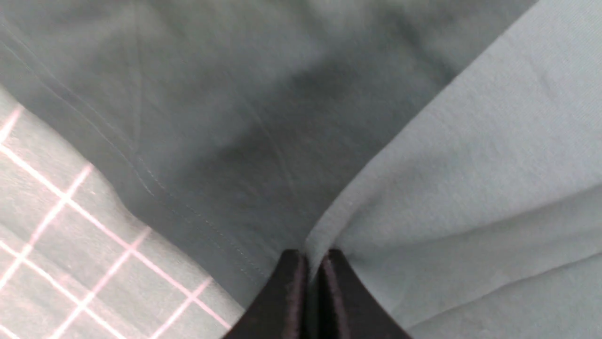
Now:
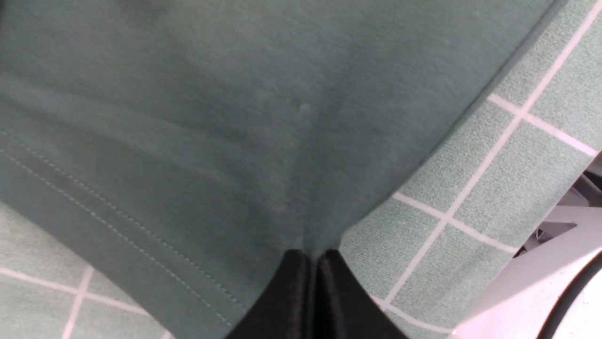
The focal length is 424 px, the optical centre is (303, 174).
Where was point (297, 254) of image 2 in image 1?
on the gripper
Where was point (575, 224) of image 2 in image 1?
out of view
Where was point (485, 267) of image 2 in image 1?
out of view
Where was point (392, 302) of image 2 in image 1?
out of view
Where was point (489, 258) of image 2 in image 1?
out of view
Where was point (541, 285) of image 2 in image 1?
out of view
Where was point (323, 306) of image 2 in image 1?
on the gripper
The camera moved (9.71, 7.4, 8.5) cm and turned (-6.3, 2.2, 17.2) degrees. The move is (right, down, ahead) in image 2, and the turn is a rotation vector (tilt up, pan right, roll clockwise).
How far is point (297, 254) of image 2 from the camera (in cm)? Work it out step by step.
Same point in image 1: it moves with the camera, so can't triangulate
Depth by eye ≈ 11.1 cm
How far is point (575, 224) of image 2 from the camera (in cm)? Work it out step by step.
Same point in image 1: out of view, so can't triangulate
Depth by eye ≈ 23.8 cm
